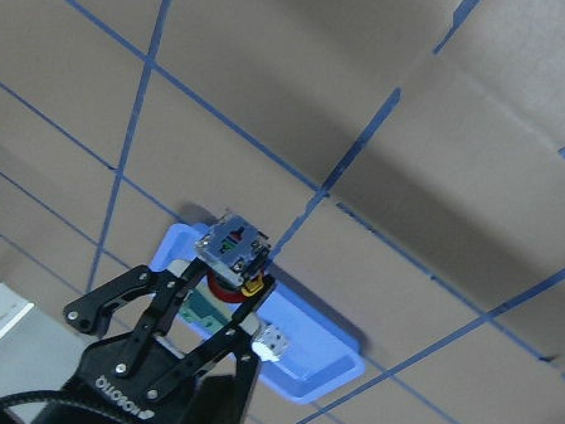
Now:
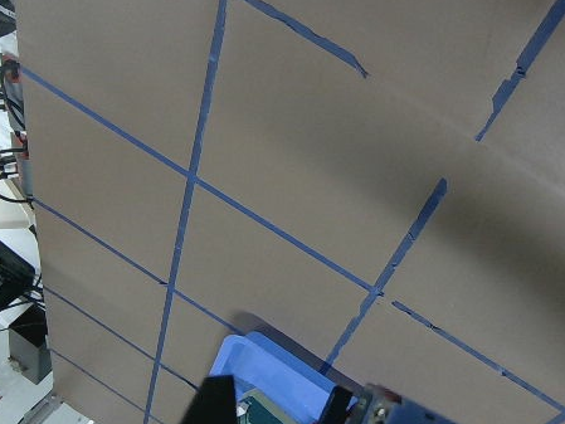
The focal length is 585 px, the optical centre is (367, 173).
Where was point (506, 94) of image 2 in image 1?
[466, 11]
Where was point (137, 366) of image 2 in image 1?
[79, 250]
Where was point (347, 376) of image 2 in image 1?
[286, 272]
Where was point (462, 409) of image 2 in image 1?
[390, 308]
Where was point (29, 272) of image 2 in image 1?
out of view
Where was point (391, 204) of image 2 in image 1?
[346, 108]
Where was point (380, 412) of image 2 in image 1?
moved
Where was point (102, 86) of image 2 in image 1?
out of view
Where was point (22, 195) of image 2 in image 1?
out of view
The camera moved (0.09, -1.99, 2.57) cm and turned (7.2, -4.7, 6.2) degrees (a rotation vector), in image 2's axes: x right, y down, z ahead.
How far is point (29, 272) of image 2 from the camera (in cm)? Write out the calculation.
Match in image 1: out of view, so can't triangulate
Depth by eye ≈ 120.7 cm
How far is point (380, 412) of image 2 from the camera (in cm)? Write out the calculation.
Match in image 1: it moved, so can't triangulate
Depth by eye ≈ 16.4 cm
